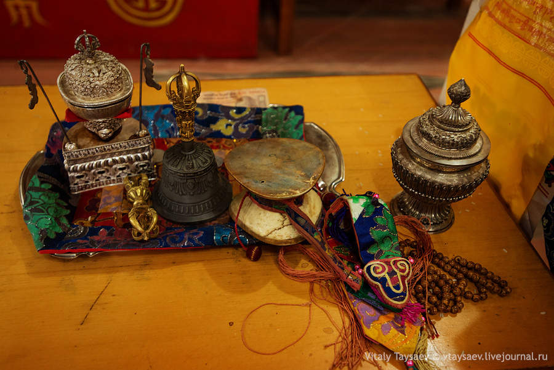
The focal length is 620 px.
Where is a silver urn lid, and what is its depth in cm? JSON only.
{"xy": [447, 134], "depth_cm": 63.2}
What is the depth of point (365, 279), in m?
0.64
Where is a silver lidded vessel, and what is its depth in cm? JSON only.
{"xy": [439, 161], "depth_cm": 63.5}
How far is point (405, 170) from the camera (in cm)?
66.2
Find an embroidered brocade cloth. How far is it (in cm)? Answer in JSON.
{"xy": [109, 202], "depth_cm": 71.9}
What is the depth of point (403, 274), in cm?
63.2
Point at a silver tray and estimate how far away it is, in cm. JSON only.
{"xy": [309, 136], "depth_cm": 81.5}
